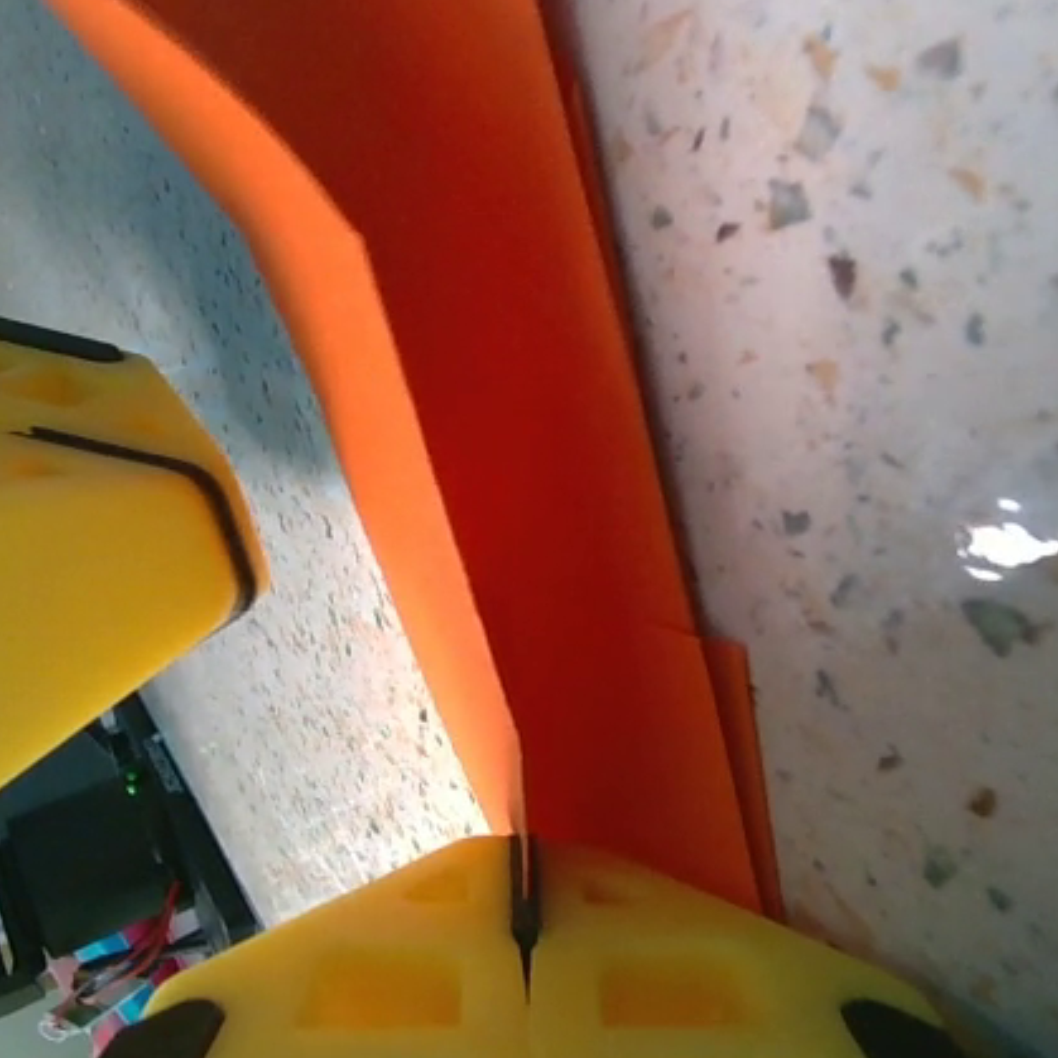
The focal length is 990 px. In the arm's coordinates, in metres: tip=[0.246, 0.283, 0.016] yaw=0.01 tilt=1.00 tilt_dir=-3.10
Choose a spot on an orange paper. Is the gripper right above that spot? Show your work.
Orange paper: pixel (342, 66)
Going straight down, the gripper lands at: (621, 845)
Error right in the image ~ -0.016 m
Error up in the image ~ 0.070 m
Image right, in the arm's axes = (cos(yaw), sin(yaw)) = (cos(0.01), sin(0.01)) = (1.000, 0.010)
Image up, in the arm's axes = (-sin(yaw), cos(yaw)) = (-0.010, 1.000)
Move = error right * image right + error up * image up = -0.016 * (1.000, 0.010) + 0.070 * (-0.010, 1.000) = (-0.017, 0.070) m
Goal = tip + move = (0.246, 0.283) + (-0.017, 0.070) = (0.229, 0.353) m
Length of the move = sqrt((-0.017)**2 + 0.070**2) = 0.072 m
Lined up (within 0.02 m)? 0.072 >= 0.02, so no
